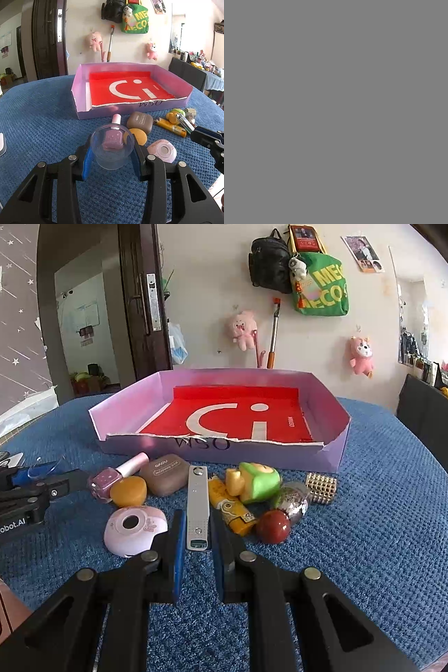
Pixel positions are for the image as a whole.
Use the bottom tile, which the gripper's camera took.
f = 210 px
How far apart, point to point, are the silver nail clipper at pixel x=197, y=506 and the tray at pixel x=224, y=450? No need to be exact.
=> 11cm
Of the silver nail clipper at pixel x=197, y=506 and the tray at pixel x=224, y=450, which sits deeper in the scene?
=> the tray
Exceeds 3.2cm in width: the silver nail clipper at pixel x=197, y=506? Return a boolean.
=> false
